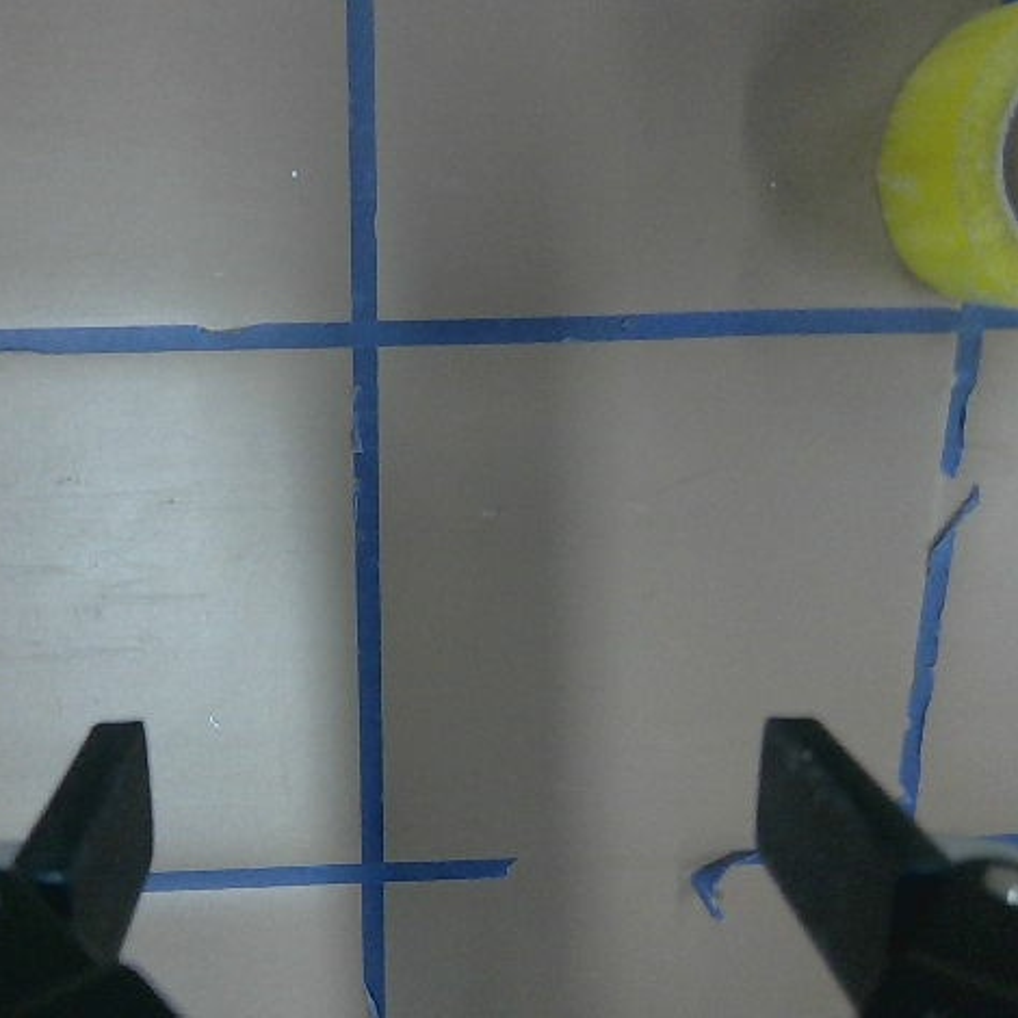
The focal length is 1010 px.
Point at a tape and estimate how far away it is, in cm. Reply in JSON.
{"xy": [956, 228], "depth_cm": 34.5}
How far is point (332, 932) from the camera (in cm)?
45.8
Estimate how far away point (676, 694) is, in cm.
43.4
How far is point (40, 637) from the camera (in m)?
0.41
